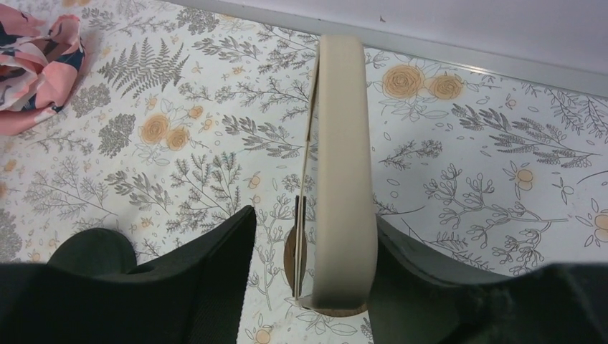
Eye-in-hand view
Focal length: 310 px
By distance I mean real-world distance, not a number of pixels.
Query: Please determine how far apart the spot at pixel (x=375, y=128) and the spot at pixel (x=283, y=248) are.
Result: Straight line: 14.0 centimetres.
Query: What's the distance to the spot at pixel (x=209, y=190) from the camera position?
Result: The spot at pixel (x=209, y=190) sits about 32.2 centimetres away.
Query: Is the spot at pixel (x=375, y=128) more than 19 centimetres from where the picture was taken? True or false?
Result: true
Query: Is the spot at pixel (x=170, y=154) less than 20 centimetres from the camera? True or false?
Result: false
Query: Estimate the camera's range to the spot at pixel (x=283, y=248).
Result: 27.9 centimetres, roughly.
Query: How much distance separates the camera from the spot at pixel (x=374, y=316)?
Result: Maybe 11.9 centimetres.
